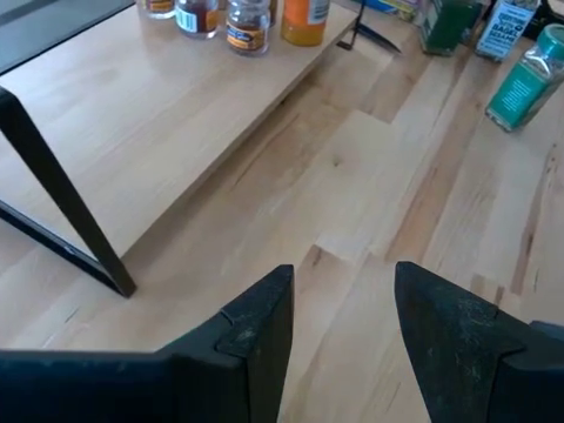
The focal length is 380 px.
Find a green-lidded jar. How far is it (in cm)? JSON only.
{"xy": [542, 69], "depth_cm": 38.6}
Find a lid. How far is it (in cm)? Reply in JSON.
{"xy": [563, 42], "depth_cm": 36.4}
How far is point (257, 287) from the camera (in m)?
0.088
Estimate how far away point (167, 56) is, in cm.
35.8
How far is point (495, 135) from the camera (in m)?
0.440
